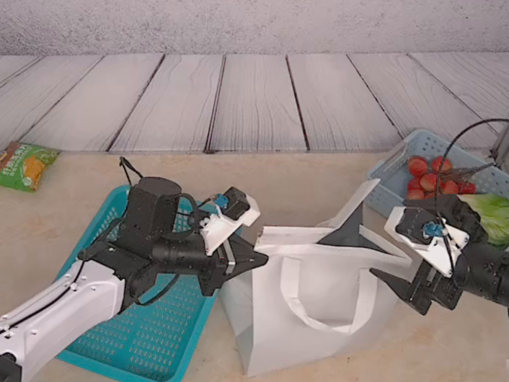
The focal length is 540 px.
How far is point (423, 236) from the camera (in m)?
0.563
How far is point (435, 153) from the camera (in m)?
1.174
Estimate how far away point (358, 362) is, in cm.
92.3
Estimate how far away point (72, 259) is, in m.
0.929
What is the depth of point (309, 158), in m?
1.234
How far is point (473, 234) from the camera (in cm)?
61.9
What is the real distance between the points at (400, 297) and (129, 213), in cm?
33.7
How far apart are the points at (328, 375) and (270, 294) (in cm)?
20.6
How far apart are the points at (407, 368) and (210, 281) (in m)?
0.419
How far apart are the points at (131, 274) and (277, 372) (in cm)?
40.0
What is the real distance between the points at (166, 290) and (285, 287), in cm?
16.7
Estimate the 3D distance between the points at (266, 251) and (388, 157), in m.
0.464
